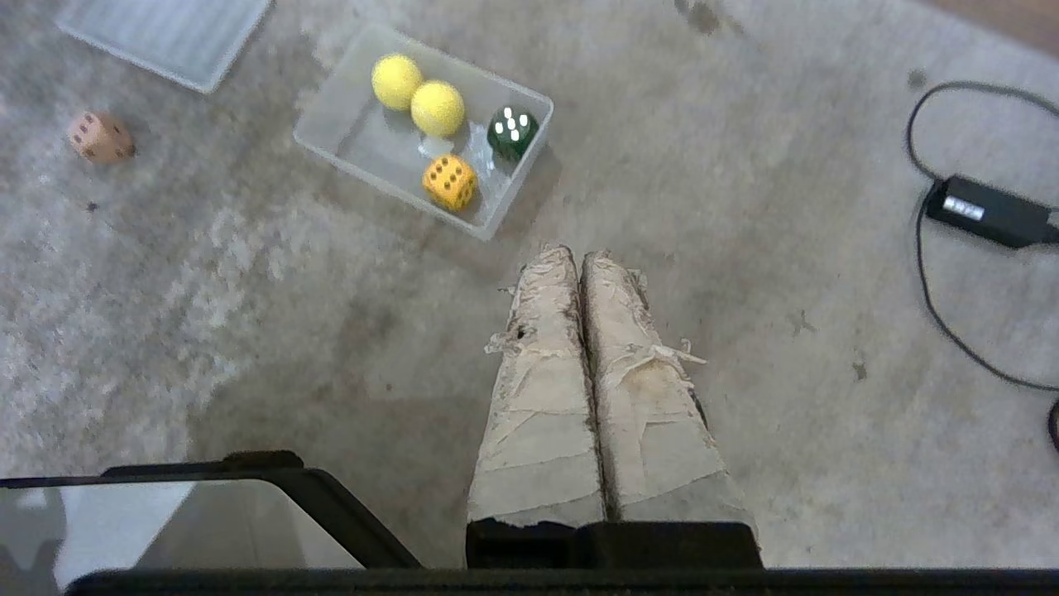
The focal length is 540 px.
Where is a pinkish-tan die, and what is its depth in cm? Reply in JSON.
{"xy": [100, 137], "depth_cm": 68.5}
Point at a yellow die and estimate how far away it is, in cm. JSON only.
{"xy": [451, 182], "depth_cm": 63.5}
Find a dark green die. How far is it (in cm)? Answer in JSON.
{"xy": [512, 131], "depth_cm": 64.0}
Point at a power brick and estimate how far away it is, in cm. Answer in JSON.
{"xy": [984, 210], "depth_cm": 62.0}
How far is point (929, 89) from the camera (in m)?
0.68
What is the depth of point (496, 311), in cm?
65.5
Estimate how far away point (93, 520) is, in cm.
38.7
